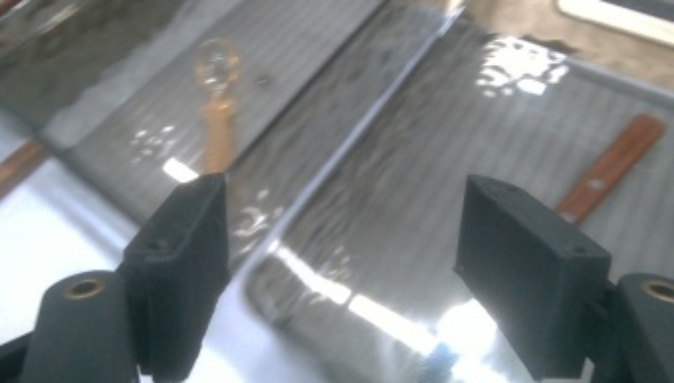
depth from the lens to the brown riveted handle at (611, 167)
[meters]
0.243 m.
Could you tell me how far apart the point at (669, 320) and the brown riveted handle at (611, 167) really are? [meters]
0.212 m.
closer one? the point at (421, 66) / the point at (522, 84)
The point at (421, 66).
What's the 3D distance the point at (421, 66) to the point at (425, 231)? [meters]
0.087 m.
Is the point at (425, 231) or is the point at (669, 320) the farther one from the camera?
The point at (425, 231).
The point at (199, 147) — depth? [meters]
0.271 m.
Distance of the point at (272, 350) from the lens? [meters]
0.213 m.
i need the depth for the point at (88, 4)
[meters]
0.263 m.
